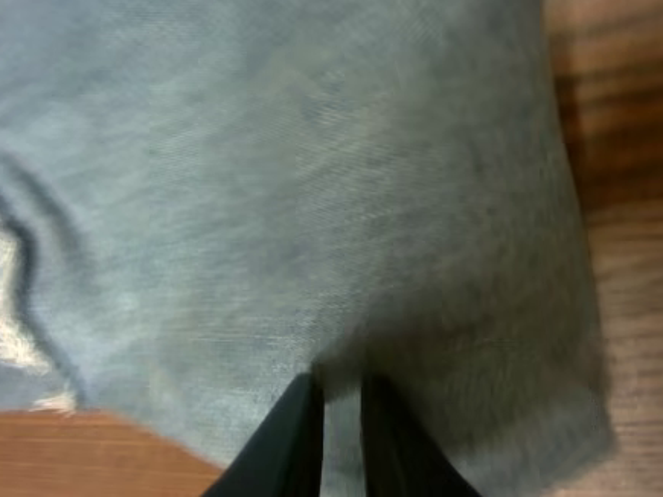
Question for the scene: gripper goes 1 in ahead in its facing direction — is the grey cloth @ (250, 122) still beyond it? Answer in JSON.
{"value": true}
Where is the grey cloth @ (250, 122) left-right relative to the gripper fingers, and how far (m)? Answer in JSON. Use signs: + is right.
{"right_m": -0.02}
